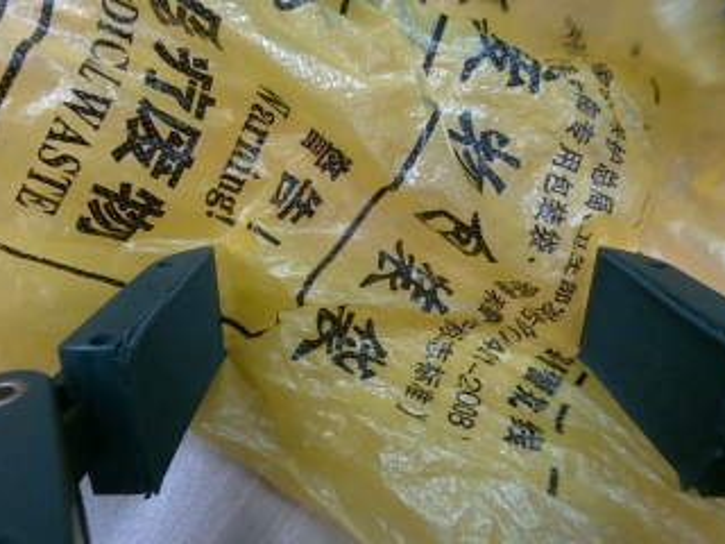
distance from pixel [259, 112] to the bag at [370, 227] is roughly 3.4 centimetres
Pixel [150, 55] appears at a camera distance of 10.1 centimetres.
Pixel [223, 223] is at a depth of 10.6 centimetres.
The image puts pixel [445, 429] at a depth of 10.0 centimetres.
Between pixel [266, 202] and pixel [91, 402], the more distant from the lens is pixel [266, 202].
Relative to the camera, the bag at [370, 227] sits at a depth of 10.6 centimetres.
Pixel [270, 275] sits 10.3 centimetres from the camera.
